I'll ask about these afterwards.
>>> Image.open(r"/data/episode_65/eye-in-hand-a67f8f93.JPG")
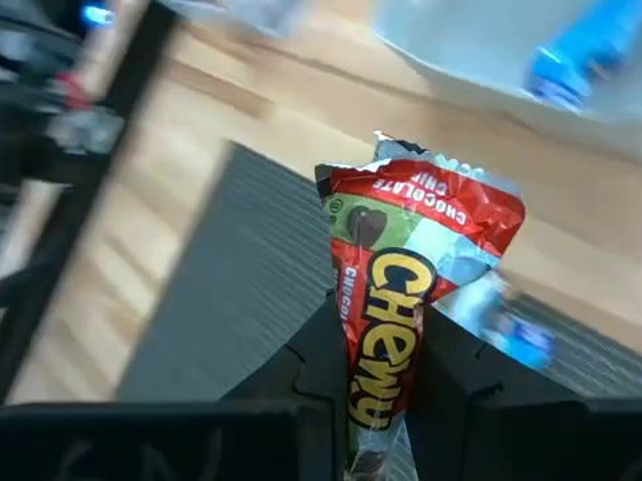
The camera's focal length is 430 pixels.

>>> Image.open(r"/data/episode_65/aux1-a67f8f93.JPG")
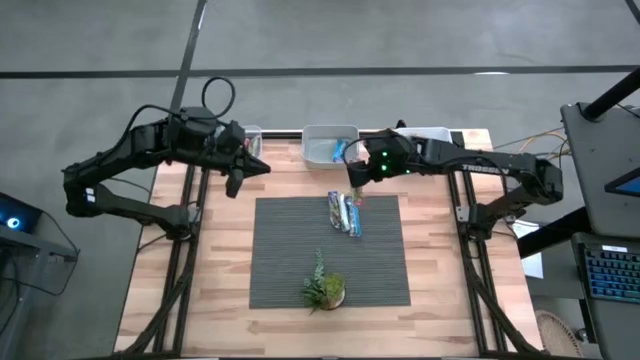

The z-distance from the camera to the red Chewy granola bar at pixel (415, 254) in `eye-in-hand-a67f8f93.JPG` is 7 cm.
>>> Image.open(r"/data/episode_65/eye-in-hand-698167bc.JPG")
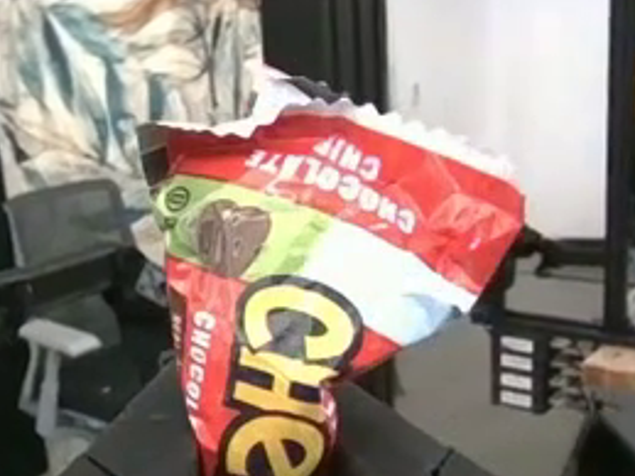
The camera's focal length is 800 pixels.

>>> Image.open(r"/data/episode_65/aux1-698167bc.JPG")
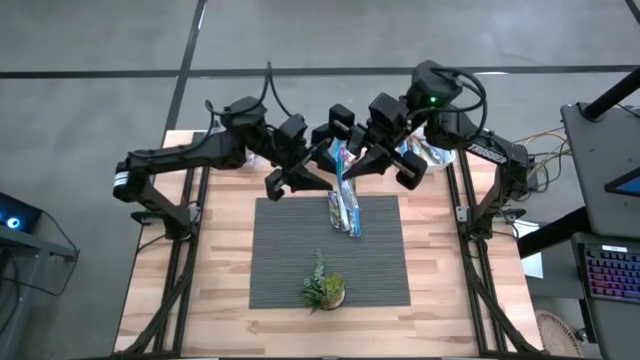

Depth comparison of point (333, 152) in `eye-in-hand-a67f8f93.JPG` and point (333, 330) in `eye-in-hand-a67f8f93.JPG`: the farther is point (333, 152) in `eye-in-hand-a67f8f93.JPG`.
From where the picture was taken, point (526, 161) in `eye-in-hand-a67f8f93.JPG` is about 29 cm away.
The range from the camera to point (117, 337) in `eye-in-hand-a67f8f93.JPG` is 50 cm.
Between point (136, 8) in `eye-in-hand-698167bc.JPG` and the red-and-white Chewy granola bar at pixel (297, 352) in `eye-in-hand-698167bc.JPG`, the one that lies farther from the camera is point (136, 8) in `eye-in-hand-698167bc.JPG`.
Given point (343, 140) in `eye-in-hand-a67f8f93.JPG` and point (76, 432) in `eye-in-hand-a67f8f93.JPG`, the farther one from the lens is point (343, 140) in `eye-in-hand-a67f8f93.JPG`.
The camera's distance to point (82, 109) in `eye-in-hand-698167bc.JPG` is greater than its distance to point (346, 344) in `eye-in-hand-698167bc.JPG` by 265 cm.
